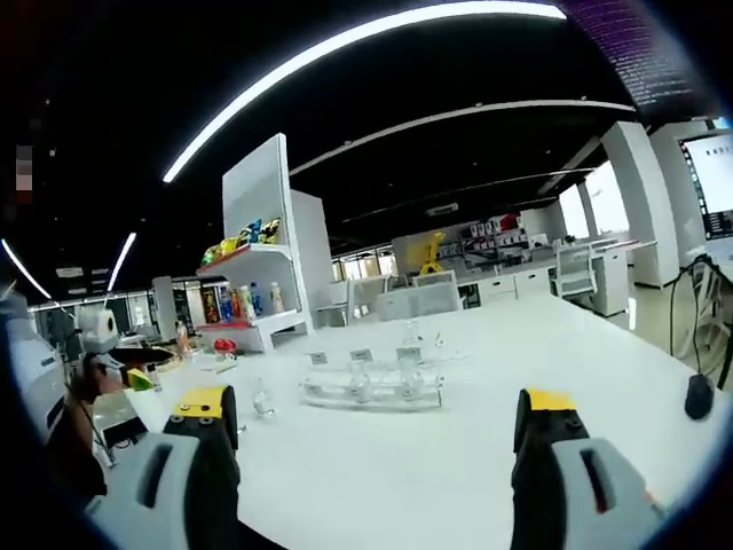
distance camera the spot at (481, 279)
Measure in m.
2.498 m
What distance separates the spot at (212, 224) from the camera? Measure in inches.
157.0 in
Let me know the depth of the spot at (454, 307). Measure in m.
1.274 m
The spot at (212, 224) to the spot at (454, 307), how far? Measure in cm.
478.9 cm
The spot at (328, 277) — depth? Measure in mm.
3793 mm
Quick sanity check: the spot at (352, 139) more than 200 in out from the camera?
no
